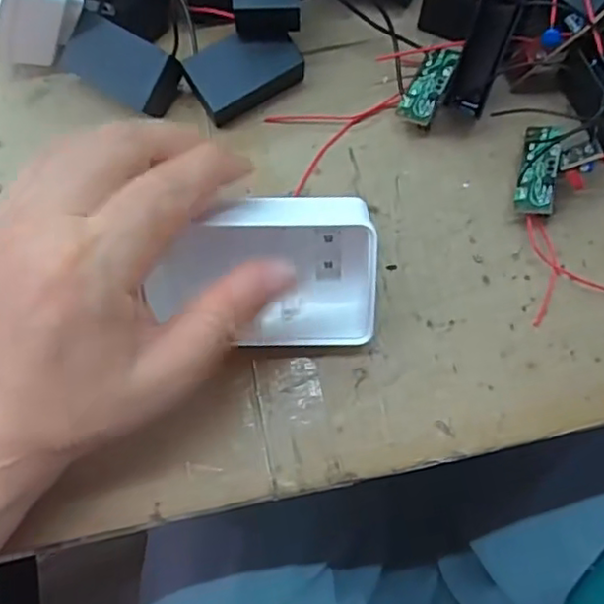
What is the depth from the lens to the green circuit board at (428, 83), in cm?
28.8
